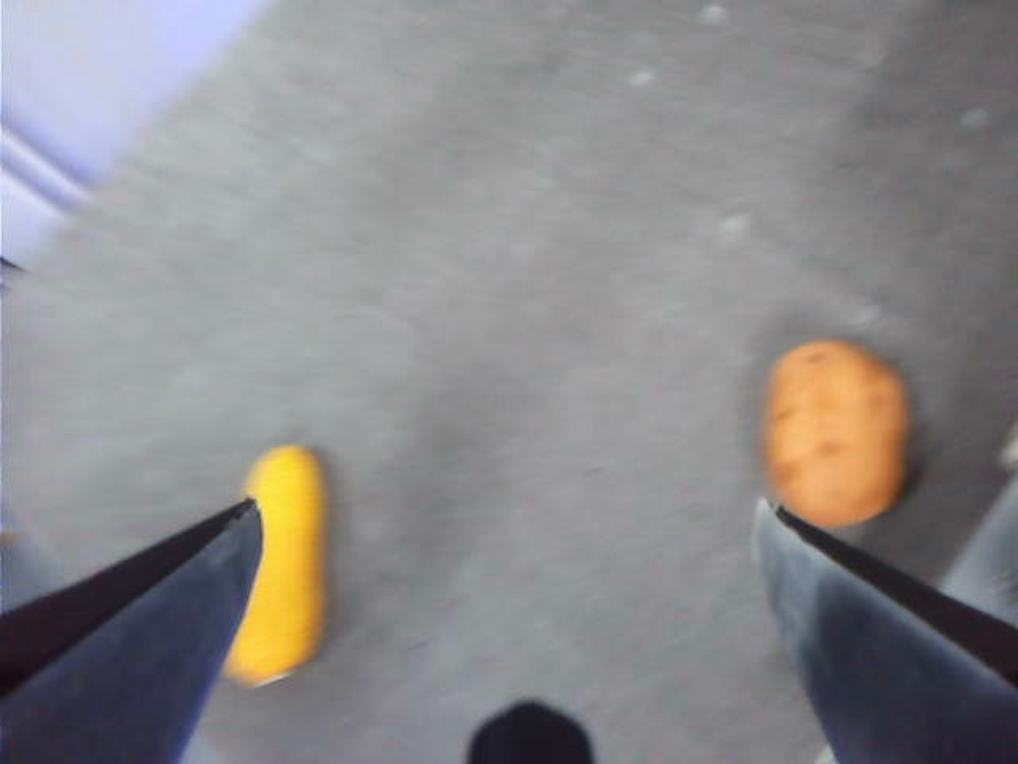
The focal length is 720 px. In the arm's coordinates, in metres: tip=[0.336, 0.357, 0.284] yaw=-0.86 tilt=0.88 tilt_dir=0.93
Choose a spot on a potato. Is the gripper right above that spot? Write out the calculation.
Potato: at (835, 432)
Where the gripper would land: (652, 668)
Offset right in the image ≈ 0.096 m
Offset up in the image ≈ 0.095 m
Image right, in the arm's axes = (cos(yaw), sin(yaw)) = (cos(-0.86), sin(-0.86)) = (0.652, -0.758)
Image up, in the arm's axes = (-sin(yaw), cos(yaw)) = (0.758, 0.652)
Move = offset right × image right + offset up × image up = 0.096 × (0.652, -0.758) + 0.095 × (0.758, 0.652) = (0.135, -0.011) m
New position = tip + move = (0.336, 0.357) + (0.135, -0.011) = (0.471, 0.346) m
Length of the move = √(0.135² + (-0.011)²) = 0.135 m
Lined up (within 0.02 m)? 0.135 ≥ 0.02, so no
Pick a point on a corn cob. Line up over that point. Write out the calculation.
Corn cob: at (283, 561)
Where the gripper would land: (652, 668)
Offset right in the image ≈ -0.202 m
Offset up in the image ≈ 0.059 m
Image right, in the arm's axes = (cos(yaw), sin(yaw)) = (cos(-0.86), sin(-0.86)) = (0.652, -0.758)
Image up, in the arm's axes = (-sin(yaw), cos(yaw)) = (0.758, 0.652)
Move = offset right × image right + offset up × image up = -0.202 × (0.652, -0.758) + 0.059 × (0.758, 0.652) = (-0.087, 0.192) m
New position = tip + move = (0.336, 0.357) + (-0.087, 0.192) = (0.249, 0.549) m
Length of the move = √((-0.087)² + 0.192²) = 0.211 m
Lined up before moving (within 0.02 m)? 0.211 ≥ 0.02, so no
